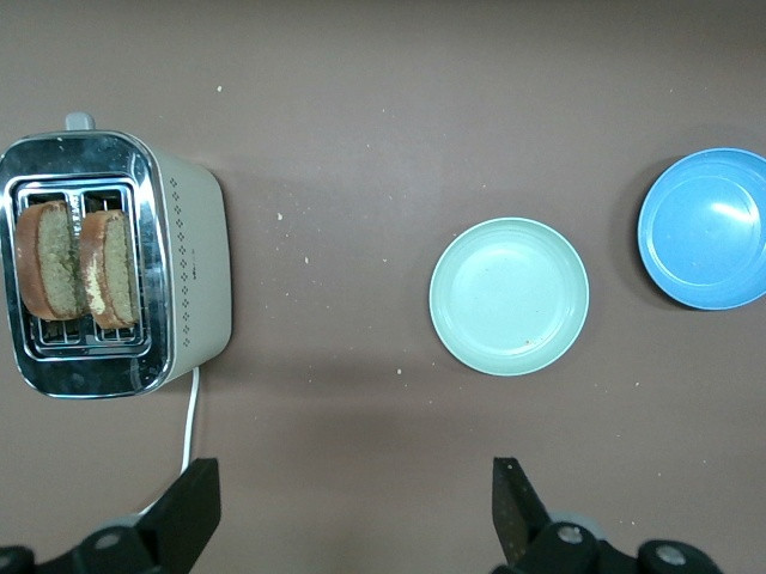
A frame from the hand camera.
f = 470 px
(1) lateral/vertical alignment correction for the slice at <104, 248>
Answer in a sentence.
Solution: Getting the TCP in line with the slice at <104, 248> takes 22.3 cm left and 7.9 cm up.
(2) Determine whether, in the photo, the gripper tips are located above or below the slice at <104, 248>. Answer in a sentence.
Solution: In the photo, the gripper tips are below the slice at <104, 248>.
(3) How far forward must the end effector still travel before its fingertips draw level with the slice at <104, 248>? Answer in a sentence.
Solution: Only counting the approach direction, the slice at <104, 248> is forward of the fingertip plane by 22.2 cm.
